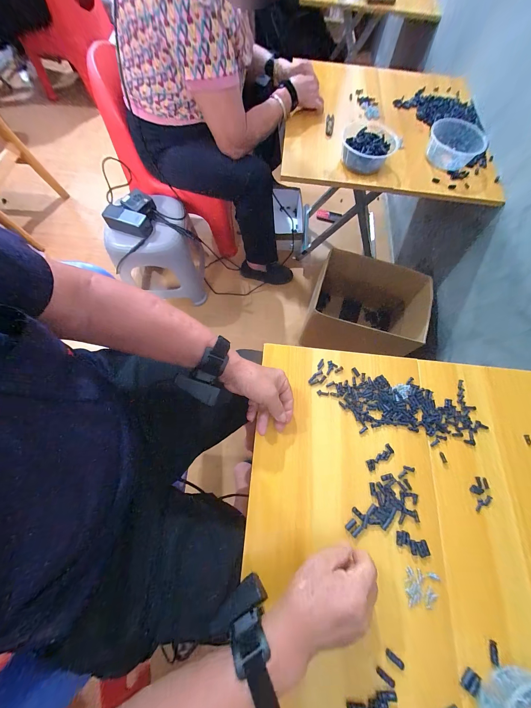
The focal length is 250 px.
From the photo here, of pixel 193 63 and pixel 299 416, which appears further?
pixel 193 63

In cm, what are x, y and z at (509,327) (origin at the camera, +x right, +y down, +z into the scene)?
(58.2, -6.4, 58.5)

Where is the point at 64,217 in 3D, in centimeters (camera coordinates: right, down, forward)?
(-106.3, -72.0, 129.8)

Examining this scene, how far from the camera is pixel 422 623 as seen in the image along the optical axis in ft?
1.082

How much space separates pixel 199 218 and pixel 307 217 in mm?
554

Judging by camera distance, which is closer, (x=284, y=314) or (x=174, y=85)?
(x=174, y=85)

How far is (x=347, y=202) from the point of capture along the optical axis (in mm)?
1342

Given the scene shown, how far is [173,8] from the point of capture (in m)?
0.566

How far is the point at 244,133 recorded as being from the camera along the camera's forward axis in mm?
723

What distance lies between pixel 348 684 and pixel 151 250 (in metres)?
1.049

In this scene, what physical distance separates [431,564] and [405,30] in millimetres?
2371

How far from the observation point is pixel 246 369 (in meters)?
0.365

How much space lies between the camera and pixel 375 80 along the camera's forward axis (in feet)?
2.562

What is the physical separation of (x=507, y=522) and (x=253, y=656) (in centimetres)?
41.1

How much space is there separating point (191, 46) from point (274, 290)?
72.3 cm

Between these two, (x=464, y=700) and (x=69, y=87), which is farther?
(x=69, y=87)

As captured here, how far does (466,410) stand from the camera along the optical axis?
437mm

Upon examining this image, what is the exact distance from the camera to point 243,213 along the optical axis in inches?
40.21

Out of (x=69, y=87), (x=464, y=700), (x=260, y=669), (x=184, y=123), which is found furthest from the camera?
(x=69, y=87)

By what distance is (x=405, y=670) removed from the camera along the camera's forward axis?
31.2 centimetres

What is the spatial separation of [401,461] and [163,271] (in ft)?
3.018

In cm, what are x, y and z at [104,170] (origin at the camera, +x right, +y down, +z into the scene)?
(-58.3, -66.5, 89.1)

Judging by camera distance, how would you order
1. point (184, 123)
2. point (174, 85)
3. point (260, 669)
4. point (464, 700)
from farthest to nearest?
1. point (184, 123)
2. point (174, 85)
3. point (464, 700)
4. point (260, 669)
